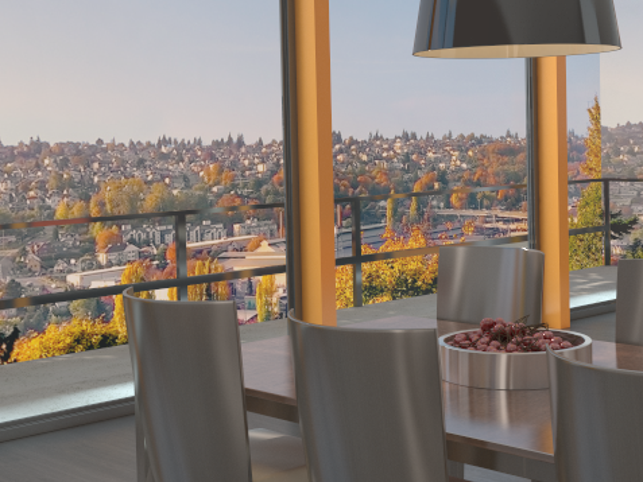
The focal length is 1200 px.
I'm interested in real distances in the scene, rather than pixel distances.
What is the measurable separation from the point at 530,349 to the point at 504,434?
58 cm

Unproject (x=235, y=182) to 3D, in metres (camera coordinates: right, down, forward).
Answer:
(-0.47, -0.32, 6.49)

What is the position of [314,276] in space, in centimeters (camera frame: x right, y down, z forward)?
(-4, 20, 672)

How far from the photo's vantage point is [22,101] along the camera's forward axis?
562 centimetres

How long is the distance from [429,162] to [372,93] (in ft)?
2.15

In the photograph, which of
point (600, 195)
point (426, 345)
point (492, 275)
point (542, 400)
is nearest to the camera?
point (426, 345)

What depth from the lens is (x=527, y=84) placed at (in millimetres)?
8165

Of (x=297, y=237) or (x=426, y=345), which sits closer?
(x=426, y=345)

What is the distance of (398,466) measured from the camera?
2.64 m

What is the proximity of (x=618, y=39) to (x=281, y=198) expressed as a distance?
12.4 ft

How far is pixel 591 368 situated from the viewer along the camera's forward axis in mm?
2132

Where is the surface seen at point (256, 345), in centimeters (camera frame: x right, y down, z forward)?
(-21, 34, 389)

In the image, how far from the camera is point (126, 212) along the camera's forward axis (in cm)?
603

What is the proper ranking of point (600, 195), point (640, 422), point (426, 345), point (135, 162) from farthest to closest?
point (600, 195) > point (135, 162) > point (426, 345) > point (640, 422)

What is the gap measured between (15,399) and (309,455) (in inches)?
125

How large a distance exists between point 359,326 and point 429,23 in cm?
141

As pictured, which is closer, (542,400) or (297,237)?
(542,400)

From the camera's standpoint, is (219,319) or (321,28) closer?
(219,319)

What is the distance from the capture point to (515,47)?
349 cm

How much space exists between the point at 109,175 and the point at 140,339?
2862 millimetres

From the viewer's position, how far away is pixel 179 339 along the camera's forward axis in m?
3.13

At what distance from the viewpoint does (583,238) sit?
8.69 meters

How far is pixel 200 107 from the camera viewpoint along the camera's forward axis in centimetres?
631
